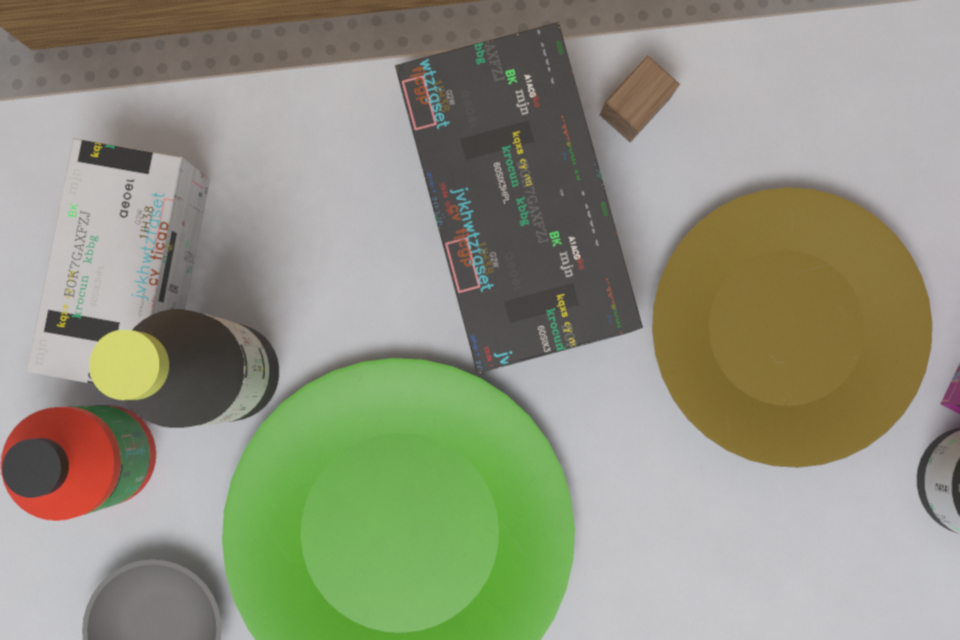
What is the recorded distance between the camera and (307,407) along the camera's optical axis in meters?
0.751

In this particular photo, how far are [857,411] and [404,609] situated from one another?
29.8 cm

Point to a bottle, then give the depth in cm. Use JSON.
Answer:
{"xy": [187, 369], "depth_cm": 58.6}

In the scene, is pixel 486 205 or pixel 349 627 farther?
pixel 349 627

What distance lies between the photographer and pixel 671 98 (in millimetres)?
777

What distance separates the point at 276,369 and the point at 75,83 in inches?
31.98

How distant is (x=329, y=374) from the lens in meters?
0.750

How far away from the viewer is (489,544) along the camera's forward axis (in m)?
0.758

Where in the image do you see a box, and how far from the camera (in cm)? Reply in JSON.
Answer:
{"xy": [518, 197], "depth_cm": 70.6}

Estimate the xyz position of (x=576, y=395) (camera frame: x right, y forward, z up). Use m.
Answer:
(0.059, 0.767, -0.046)

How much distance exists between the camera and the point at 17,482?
636 mm

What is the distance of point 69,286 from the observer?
69.5 centimetres

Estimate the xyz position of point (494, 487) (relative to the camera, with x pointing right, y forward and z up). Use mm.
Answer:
(9, 758, -101)

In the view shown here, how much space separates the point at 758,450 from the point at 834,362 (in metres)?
0.074

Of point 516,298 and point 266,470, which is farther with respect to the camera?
point 266,470

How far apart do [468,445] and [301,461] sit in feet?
0.332

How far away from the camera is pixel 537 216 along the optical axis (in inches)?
27.76

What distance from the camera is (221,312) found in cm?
76.9
